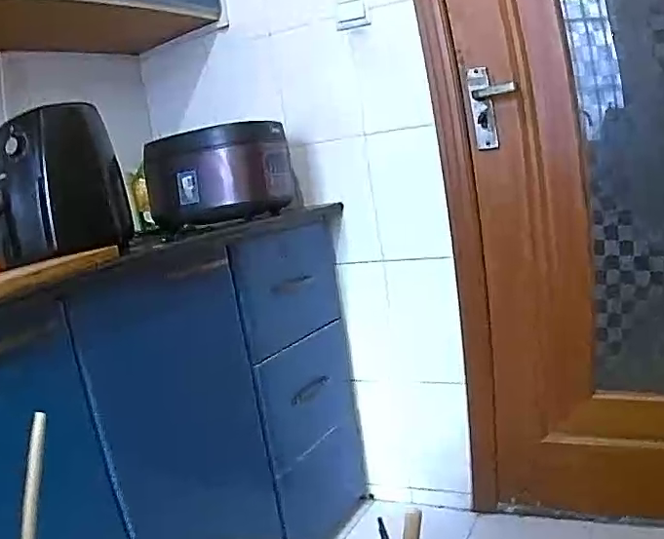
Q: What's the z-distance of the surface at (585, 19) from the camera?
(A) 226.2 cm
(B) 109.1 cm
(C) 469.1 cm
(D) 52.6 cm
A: (B)
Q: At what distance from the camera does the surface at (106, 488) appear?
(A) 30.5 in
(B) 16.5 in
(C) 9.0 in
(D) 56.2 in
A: (A)
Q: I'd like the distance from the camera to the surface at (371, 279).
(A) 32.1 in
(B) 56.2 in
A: (B)
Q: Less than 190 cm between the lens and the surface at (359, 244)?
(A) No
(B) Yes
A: (B)
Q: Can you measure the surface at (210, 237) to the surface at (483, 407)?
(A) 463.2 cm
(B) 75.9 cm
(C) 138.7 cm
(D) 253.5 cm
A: (B)
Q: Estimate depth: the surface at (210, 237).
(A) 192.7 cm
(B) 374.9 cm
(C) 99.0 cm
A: (C)
